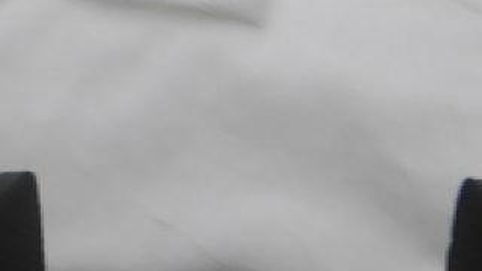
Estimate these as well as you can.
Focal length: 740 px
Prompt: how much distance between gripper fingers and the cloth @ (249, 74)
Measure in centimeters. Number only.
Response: 14.2

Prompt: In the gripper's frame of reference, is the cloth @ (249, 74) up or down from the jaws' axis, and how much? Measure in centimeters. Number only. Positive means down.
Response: 3.4

